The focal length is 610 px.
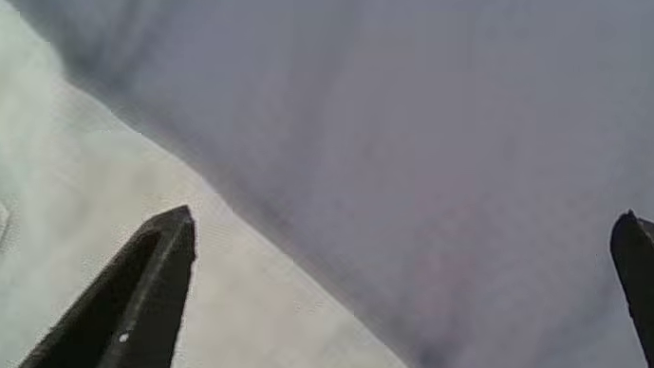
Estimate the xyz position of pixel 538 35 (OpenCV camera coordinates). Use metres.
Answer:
(0.088, -0.061, 0.255)

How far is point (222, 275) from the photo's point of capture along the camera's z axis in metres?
0.245

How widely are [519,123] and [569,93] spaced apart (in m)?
0.024

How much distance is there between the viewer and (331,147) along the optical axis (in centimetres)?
25.4

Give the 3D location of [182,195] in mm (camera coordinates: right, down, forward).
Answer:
(-58, 5, 253)

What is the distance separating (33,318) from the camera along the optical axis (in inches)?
9.72

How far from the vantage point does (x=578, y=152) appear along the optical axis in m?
0.243

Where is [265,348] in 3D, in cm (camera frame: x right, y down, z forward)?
(-2.4, 6.5, 23.6)

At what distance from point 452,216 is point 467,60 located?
66 millimetres

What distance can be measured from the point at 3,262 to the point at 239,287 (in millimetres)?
98

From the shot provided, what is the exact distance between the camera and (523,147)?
24.6 cm

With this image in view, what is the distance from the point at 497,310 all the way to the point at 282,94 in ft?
0.405

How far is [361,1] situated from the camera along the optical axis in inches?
10.32

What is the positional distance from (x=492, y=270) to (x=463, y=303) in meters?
0.017

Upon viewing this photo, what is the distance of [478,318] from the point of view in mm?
233

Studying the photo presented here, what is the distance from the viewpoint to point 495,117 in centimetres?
25.0

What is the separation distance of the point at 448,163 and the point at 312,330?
3.40 inches

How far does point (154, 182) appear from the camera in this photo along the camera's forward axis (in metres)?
0.255
